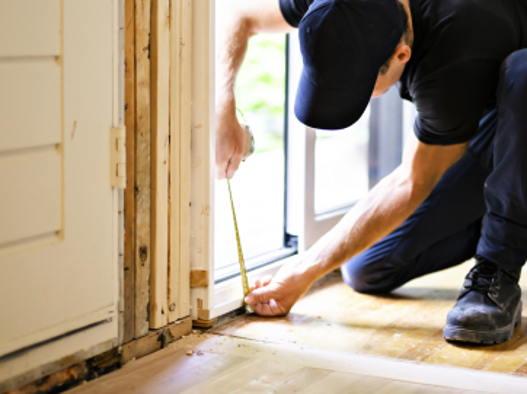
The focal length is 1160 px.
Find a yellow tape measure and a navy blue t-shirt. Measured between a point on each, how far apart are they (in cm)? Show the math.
Yellow tape measure: pixel (235, 220), depth ≈ 240.0 cm
Navy blue t-shirt: pixel (447, 34), depth ≈ 223.2 cm
Offset across the image ≈ 57.0 cm
Depth offset = 240.0 - 223.2 = 16.8 cm
Total distance = √(offset across the image² + depth offset²) = √(57.0² + 16.8²) = 59.4 cm
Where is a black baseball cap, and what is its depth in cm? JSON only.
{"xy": [345, 50], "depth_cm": 207.3}
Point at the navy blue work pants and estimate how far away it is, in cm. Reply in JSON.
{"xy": [508, 175], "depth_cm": 226.4}
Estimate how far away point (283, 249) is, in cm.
273.6
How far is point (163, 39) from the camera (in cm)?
218.4
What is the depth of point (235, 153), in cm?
238.4
